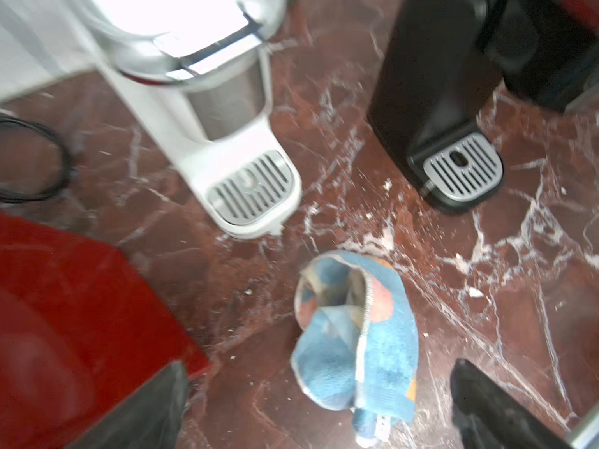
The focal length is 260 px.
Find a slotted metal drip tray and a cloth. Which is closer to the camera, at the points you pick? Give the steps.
Slotted metal drip tray: at (253, 190), depth ~ 31.6 cm
Cloth: at (367, 328), depth ~ 20.1 cm
Depths: 20.1 < 31.6
Closer: cloth
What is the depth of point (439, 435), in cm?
26.3
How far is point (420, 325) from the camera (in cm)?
29.7
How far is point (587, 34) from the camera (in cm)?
18.0
